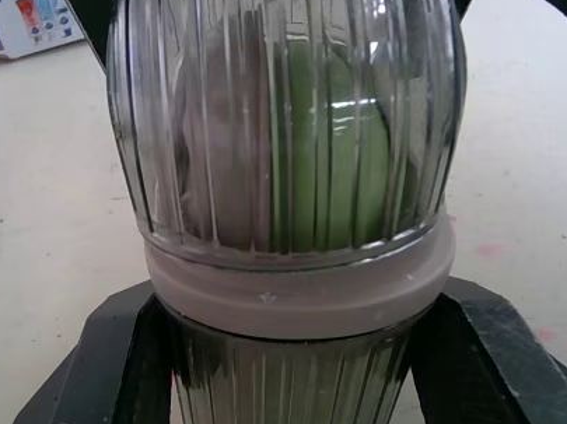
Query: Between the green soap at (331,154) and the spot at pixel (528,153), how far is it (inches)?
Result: 7.6in
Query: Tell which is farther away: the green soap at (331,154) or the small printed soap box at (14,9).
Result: the small printed soap box
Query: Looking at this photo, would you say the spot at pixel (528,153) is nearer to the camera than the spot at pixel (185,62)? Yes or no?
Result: no
